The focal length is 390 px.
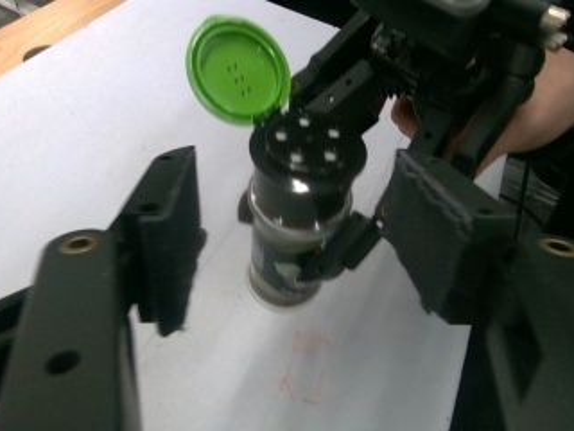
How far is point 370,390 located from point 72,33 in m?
0.514

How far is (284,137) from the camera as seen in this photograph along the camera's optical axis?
0.465ft

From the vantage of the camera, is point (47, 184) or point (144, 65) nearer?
point (47, 184)

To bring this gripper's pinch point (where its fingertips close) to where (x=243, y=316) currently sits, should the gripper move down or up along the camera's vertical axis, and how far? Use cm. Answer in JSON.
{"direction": "down", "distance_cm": 7.8}

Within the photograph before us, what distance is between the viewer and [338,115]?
0.598ft

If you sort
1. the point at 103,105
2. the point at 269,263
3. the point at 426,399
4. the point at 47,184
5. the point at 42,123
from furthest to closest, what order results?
1. the point at 103,105
2. the point at 42,123
3. the point at 47,184
4. the point at 426,399
5. the point at 269,263

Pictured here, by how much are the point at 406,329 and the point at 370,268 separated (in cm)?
5.4

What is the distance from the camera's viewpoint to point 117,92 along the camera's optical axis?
39.4cm

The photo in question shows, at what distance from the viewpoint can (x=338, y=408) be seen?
10.04 inches

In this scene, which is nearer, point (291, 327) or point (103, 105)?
point (291, 327)

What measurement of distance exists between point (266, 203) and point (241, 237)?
0.573 ft

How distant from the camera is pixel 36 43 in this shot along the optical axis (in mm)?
448

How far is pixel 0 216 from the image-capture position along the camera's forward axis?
29.5 cm

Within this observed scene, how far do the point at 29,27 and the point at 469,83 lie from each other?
532 mm

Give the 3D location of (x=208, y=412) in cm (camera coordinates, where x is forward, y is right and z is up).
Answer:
(24.1, -4.9, -12.3)

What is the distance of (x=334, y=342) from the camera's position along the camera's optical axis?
280 mm

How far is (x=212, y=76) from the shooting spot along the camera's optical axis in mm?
145

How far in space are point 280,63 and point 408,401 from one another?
0.758 feet

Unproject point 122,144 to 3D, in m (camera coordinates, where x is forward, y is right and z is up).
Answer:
(0.356, -0.153, 0.066)

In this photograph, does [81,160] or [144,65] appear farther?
[144,65]

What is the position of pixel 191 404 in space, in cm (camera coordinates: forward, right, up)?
(24.2, -6.1, -11.9)

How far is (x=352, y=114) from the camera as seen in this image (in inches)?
7.34

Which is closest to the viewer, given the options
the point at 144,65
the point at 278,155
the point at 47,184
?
the point at 278,155

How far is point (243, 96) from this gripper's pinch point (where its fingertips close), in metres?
0.062

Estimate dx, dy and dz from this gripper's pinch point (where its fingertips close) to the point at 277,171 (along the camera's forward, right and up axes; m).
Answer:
(0.030, -0.004, 0.011)

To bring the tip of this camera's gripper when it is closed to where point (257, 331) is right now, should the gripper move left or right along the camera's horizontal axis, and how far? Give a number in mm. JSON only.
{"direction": "left", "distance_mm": 21}

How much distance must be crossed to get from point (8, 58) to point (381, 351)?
0.496 metres
